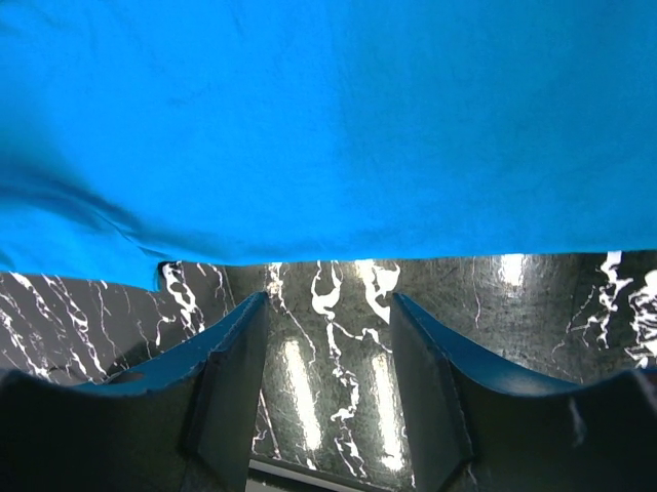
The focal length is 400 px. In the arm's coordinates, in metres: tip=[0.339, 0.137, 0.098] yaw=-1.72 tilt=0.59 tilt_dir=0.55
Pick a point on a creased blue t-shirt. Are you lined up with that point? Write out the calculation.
Creased blue t-shirt: pixel (231, 132)
Spot straight below the gripper: (391, 225)
Gap right in the image ≈ -0.099 m
Gap up in the image ≈ 0.045 m
Image right, in the arm's axes = (cos(yaw), sin(yaw)) = (cos(-1.72), sin(-1.72)) = (-0.149, -0.989)
Image up, in the arm's axes = (-sin(yaw), cos(yaw)) = (0.989, -0.149)
Move = gap right * image right + gap up * image up = -0.099 * (-0.149, -0.989) + 0.045 * (0.989, -0.149) = (0.059, 0.091) m
New position = tip + move = (0.339, 0.137) + (0.059, 0.091) = (0.398, 0.228) m
Distance to move = sqrt(0.059^2 + 0.091^2) = 0.108 m
Lined up (within 0.02 m)? 0.108 >= 0.02, so no
